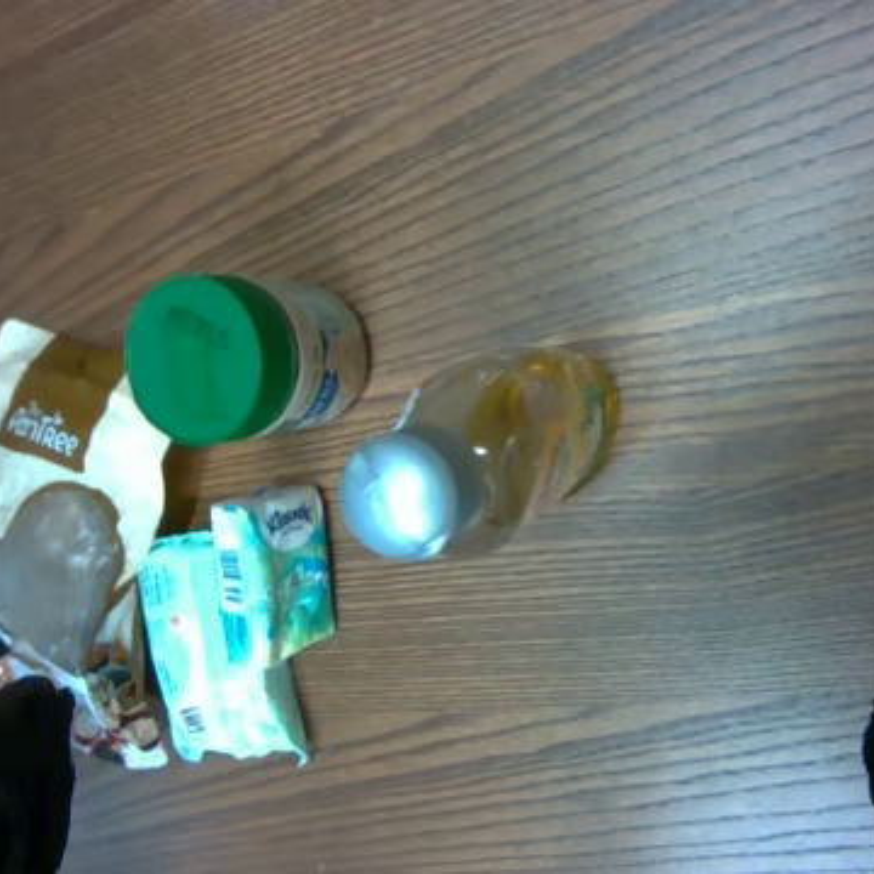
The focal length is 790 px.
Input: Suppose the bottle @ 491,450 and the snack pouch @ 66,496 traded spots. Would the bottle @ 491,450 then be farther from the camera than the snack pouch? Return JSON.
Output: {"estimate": "yes"}
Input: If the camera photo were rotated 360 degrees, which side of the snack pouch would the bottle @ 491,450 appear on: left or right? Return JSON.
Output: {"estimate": "right"}
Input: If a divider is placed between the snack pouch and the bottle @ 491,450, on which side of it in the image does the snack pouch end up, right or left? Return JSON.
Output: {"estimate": "left"}
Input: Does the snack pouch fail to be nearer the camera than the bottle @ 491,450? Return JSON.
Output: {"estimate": "yes"}
